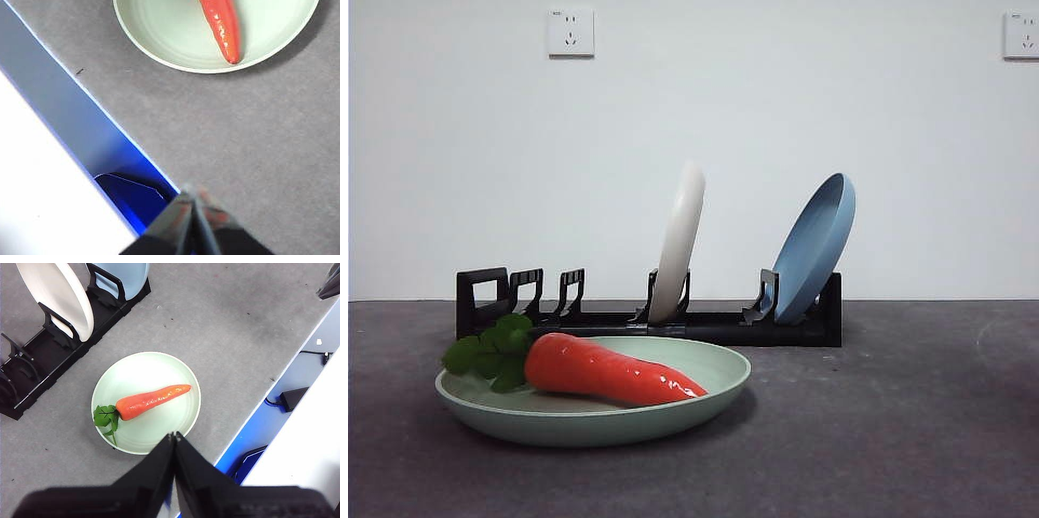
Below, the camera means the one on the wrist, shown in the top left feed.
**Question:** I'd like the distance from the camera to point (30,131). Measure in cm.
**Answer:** 38.8 centimetres.

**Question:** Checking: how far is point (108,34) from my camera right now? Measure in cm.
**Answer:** 40.6 centimetres.

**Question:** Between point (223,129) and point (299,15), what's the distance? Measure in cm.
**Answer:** 12.4 centimetres.

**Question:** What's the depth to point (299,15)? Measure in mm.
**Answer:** 350 millimetres.

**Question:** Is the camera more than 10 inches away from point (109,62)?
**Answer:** Yes.

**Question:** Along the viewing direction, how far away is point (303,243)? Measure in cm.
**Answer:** 31.5 centimetres.

